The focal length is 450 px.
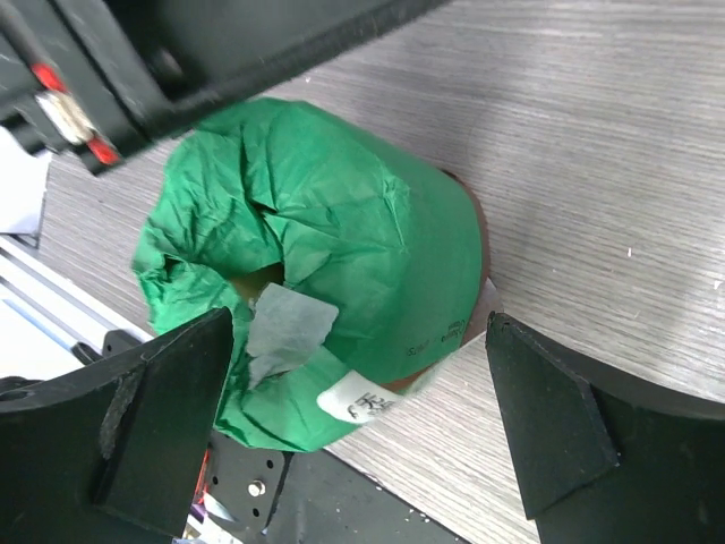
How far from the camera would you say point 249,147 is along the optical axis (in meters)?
0.15

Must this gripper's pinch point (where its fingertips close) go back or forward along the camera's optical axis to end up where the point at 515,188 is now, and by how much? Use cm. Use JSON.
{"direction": "forward", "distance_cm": 7.0}

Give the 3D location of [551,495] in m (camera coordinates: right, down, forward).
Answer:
(0.042, 0.050, 0.099)

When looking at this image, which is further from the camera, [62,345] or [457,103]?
[62,345]

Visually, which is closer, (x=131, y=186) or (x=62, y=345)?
(x=131, y=186)

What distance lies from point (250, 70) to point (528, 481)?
11.4 cm

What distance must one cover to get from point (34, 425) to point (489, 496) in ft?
0.75

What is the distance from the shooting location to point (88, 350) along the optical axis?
364 millimetres

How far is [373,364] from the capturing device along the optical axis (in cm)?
13.2

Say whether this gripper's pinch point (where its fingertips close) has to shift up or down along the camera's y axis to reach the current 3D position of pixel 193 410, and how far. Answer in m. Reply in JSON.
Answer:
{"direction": "down", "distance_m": 0.020}

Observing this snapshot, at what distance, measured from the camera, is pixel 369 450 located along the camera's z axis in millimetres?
268

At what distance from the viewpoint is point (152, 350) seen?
0.346ft

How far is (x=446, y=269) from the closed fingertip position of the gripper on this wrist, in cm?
4.2

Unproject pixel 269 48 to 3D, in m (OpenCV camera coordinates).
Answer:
(-0.018, -0.041, 0.081)

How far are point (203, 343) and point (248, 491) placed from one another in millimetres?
226

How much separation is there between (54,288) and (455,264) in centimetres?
41.3

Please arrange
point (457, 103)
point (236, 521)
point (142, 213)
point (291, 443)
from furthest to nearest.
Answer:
1. point (142, 213)
2. point (236, 521)
3. point (457, 103)
4. point (291, 443)

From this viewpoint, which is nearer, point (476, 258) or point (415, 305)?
point (415, 305)

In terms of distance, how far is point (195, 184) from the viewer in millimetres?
155

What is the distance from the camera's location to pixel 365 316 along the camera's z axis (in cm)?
12.9

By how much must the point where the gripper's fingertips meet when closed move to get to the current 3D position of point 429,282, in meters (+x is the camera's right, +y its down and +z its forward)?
(0.025, -0.014, 0.002)

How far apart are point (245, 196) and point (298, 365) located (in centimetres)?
6.1

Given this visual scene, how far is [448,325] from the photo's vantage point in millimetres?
175

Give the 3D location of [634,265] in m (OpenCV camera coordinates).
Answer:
(0.121, -0.003, 0.197)

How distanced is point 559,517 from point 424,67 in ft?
0.71

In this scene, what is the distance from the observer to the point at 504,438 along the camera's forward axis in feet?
0.75

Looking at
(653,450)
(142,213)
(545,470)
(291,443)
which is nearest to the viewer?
(653,450)
